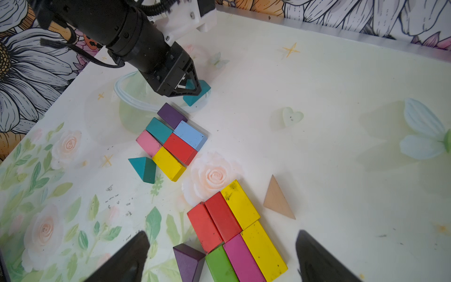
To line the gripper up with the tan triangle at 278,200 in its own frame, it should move 2.9 inches to the right and 2.4 inches down.
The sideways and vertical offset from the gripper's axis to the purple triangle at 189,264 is 1.7 inches to the left and 5.1 inches down.
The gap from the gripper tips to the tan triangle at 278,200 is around 5.2 inches.
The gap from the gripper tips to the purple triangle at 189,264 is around 5.8 inches.
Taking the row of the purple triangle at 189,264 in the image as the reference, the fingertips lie above it.
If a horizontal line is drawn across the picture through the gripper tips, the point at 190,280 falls below it.
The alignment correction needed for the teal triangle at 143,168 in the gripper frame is 5.3 inches to the left and 2.5 inches down.
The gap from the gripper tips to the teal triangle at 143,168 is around 8.7 inches.
